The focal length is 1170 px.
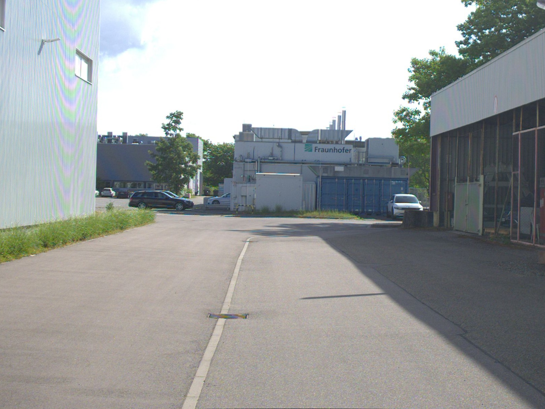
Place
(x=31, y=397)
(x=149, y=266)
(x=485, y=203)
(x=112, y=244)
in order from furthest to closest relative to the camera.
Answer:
(x=485, y=203) > (x=112, y=244) > (x=149, y=266) > (x=31, y=397)

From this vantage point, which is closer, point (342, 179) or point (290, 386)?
point (290, 386)

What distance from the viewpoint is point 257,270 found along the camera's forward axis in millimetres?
23013

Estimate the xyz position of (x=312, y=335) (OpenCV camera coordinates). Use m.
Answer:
(0.43, 1.42, 12.76)

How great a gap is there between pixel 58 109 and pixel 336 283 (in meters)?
21.4

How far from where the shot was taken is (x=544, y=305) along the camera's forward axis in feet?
51.9

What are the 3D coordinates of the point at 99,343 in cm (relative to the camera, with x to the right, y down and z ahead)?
(-171, 137, 1164)

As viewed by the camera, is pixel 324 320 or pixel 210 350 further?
pixel 324 320

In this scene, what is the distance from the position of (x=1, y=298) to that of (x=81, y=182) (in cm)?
2863

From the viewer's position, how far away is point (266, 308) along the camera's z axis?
15.9 m

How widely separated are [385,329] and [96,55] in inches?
1401

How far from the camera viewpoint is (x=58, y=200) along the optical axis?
3935cm

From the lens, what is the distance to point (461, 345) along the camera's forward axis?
1149 centimetres

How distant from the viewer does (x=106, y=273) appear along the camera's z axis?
2047cm

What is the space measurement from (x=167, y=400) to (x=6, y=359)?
215 cm

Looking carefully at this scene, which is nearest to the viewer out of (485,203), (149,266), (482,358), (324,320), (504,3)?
(482,358)

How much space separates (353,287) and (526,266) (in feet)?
20.1

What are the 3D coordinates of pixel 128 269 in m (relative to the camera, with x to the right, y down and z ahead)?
(-2.64, 1.18, 21.48)

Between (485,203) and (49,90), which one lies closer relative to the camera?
(49,90)

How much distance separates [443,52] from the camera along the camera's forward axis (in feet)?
200

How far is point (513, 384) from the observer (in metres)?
9.10

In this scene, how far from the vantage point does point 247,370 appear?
10.2m

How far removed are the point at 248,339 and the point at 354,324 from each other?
162cm
